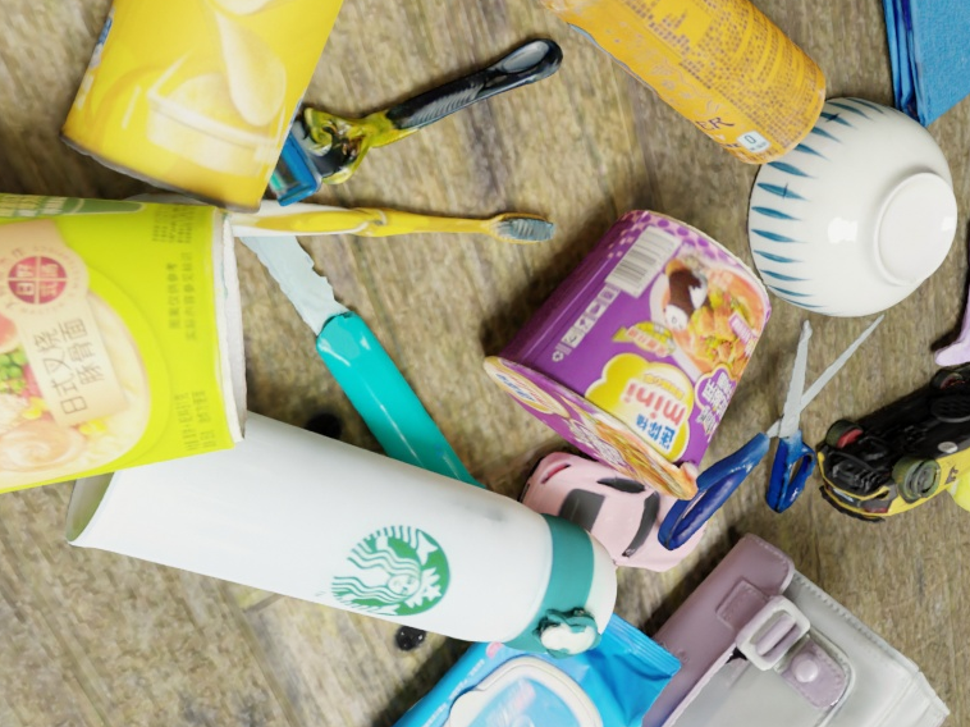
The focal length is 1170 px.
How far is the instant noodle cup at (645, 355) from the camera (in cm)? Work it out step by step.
Edges: (723, 245), (572, 446)
Actual size parallel to the image plane ~ 11.5 cm
Apparent size = sqrt((723 - 572)**2 + (446 - 245)**2) = 251 px
Depth = focal length * actual size / apparent size = 1170 * 11.5 / 251 = 53.6 cm
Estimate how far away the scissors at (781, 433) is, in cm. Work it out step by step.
Edges: (882, 315), (659, 543)
Actual size parallel to the image plane ~ 16.7 cm
Apparent size = sqrt((882 - 659)**2 + (543 - 315)**2) = 319 px
Depth = focal length * actual size / apparent size = 1170 * 16.7 / 319 = 61.3 cm
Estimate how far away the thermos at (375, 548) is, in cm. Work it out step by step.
Edges: (84, 482), (614, 611)
Actual size parallel to the image plane ~ 22.6 cm
Apparent size = sqrt((614 - 84)**2 + (611 - 482)**2) = 545 px
Depth = focal length * actual size / apparent size = 1170 * 22.6 / 545 = 48.5 cm
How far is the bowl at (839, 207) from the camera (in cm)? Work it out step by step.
Edges: (851, 98), (851, 317)
Actual size parallel to the image plane ~ 11.4 cm
Apparent size = 317 - 98 = 219 px
Depth = focal length * actual size / apparent size = 1170 * 11.4 / 219 = 60.9 cm
